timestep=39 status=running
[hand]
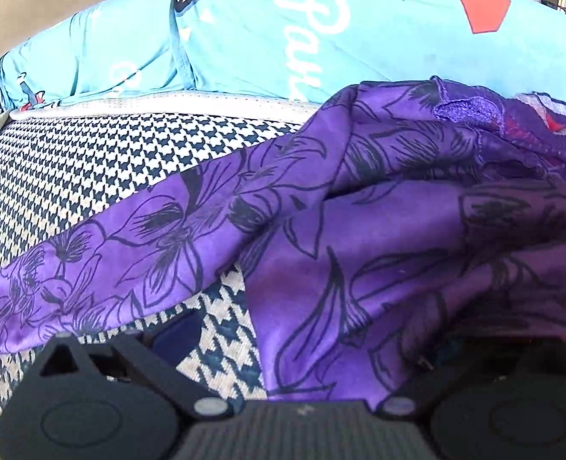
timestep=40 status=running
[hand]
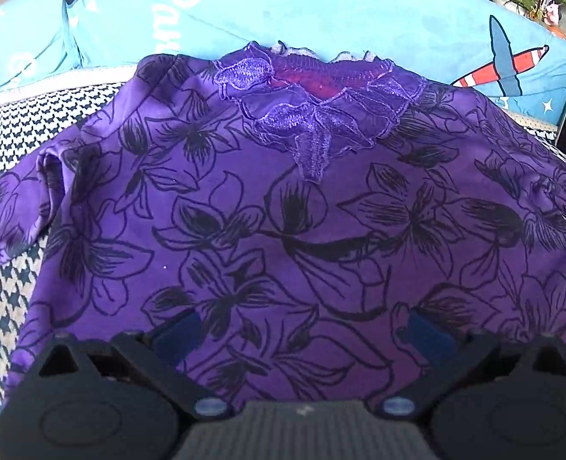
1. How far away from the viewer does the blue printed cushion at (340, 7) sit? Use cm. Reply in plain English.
It's roughly 32.5 cm from the lens.
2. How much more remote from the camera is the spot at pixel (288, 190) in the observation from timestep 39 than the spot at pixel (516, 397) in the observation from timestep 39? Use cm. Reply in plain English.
That's about 13.7 cm.
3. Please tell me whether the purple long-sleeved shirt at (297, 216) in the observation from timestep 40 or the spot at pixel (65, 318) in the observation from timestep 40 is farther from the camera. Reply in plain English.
The purple long-sleeved shirt at (297, 216) in the observation from timestep 40 is farther.
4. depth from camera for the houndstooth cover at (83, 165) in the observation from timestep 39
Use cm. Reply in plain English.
Depth: 32.7 cm.
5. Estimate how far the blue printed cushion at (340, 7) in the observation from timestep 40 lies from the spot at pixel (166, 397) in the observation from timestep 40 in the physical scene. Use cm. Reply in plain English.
~42.4 cm
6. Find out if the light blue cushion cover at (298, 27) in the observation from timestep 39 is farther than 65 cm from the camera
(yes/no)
No.
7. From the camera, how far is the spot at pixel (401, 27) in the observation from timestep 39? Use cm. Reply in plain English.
Its depth is about 24.8 cm.
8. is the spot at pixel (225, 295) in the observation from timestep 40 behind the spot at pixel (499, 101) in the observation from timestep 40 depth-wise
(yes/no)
No.
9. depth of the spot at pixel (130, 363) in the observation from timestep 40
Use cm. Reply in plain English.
About 7.3 cm from the camera.
